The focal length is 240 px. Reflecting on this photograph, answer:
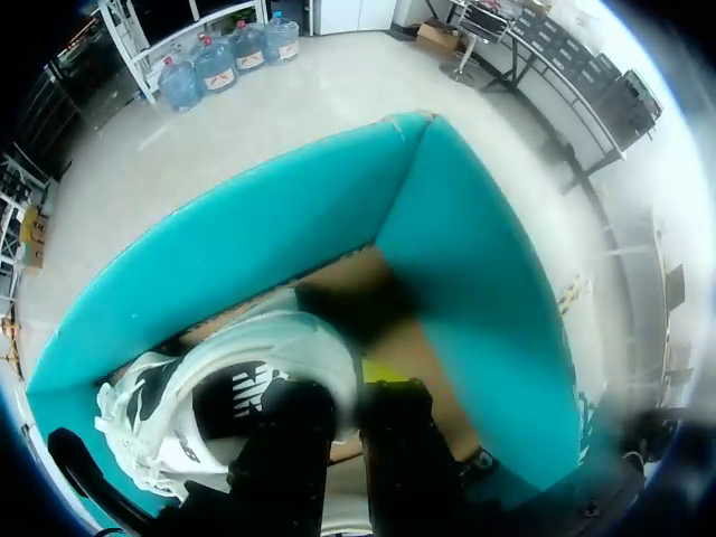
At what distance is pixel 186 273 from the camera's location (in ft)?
0.307

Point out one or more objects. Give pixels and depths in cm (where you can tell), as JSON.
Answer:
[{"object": "shoe", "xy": [212, 391]}, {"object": "shoebox", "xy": [336, 212], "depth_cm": 11.8}]

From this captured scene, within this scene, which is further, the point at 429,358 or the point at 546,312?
the point at 429,358

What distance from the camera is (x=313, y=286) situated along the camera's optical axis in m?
0.200

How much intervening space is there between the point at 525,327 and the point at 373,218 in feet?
0.365

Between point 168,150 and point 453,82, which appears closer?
point 168,150

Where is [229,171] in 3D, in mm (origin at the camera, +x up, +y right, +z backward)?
(108, -131, -216)

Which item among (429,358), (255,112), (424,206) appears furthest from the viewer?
(255,112)

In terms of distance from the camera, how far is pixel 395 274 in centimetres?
20.2

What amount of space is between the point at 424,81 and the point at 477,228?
13.95 inches

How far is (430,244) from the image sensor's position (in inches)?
5.02

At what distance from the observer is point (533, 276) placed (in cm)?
6.9

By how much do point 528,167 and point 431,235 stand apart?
315 millimetres

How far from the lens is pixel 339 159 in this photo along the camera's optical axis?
0.259 feet

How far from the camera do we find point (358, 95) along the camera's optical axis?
25.3cm

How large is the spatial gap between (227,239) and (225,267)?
2.7cm

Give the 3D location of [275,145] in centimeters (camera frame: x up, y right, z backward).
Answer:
(13.8, -8.3, -22.6)

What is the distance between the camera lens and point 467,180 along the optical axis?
79 mm
